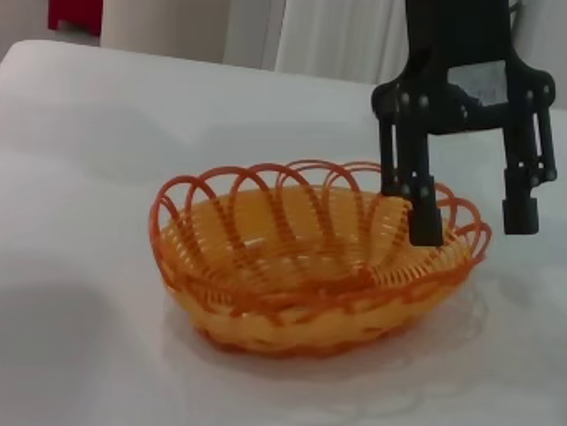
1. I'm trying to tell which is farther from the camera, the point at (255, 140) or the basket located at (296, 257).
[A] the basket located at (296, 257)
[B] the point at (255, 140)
B
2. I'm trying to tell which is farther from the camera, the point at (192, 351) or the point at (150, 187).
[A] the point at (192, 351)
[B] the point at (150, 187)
B
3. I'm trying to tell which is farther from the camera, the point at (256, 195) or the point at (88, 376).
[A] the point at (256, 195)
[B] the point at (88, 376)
A
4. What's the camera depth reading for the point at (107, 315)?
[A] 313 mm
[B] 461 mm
B
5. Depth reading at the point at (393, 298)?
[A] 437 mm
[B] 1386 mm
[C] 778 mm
A
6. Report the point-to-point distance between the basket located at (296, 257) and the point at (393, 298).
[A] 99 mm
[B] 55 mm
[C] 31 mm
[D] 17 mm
A
